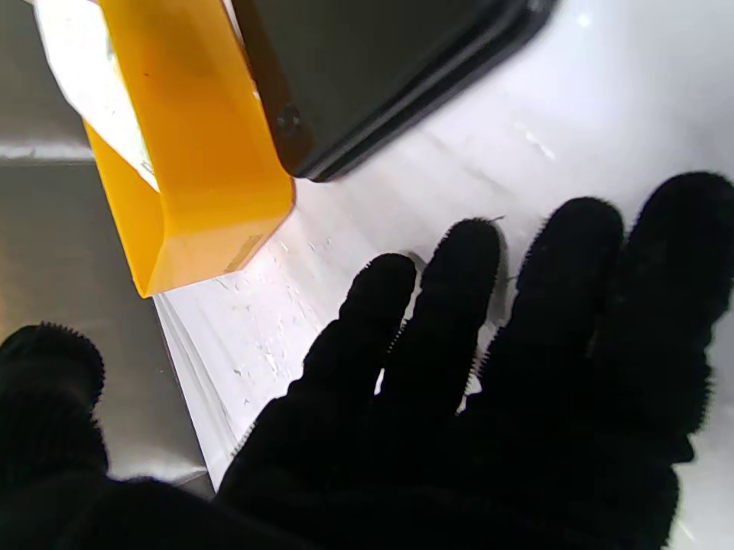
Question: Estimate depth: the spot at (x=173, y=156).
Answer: 0.166 m

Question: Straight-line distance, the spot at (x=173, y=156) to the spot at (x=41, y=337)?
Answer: 0.090 m

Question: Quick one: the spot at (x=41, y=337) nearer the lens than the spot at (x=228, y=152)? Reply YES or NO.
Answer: YES

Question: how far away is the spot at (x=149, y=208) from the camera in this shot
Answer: 0.248 m

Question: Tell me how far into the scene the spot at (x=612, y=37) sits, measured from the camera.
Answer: 0.094 m

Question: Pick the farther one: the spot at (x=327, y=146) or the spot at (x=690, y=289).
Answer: The spot at (x=327, y=146)

